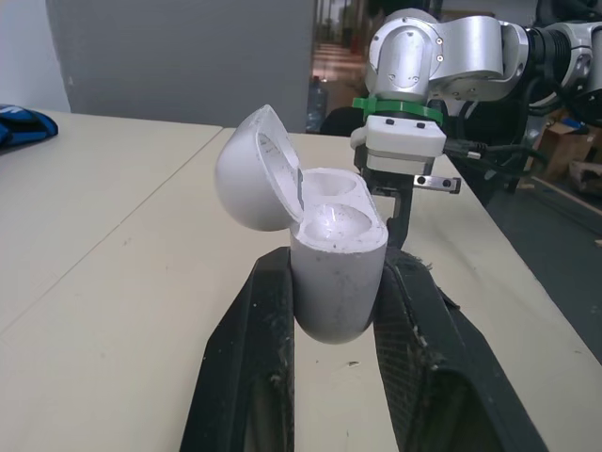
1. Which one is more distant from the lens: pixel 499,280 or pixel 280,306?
Pixel 499,280
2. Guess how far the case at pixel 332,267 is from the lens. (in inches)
2.8 inches
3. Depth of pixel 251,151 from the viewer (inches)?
2.8 inches
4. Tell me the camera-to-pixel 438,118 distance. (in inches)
11.6 inches
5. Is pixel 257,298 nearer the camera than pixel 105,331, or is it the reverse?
Pixel 257,298
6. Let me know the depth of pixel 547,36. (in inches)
11.5 inches
